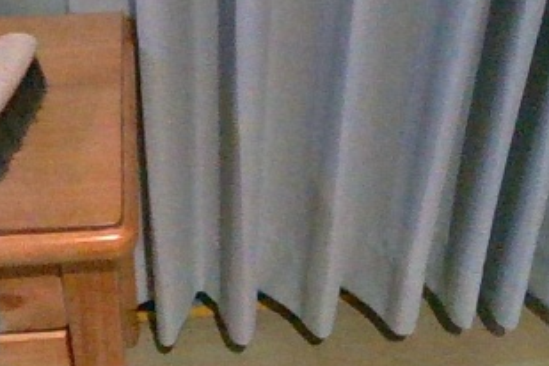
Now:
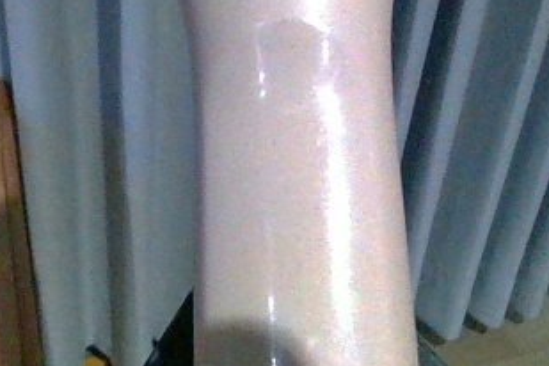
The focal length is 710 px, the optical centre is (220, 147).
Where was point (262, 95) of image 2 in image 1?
out of view
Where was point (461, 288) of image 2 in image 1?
out of view
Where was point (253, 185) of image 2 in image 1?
moved
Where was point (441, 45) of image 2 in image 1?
out of view
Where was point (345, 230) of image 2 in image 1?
moved
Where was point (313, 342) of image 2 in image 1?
out of view
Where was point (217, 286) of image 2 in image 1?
moved
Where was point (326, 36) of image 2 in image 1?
out of view
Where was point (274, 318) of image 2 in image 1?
out of view
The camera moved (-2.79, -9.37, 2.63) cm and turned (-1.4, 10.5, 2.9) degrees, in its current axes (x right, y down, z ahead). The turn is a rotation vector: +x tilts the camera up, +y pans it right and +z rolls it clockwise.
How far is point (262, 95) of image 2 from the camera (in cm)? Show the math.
Same point in image 1: out of view, so can't triangulate
Depth ≈ 7.4 cm
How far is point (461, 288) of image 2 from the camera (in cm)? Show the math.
Same point in image 1: out of view, so can't triangulate
Depth ≈ 112.1 cm
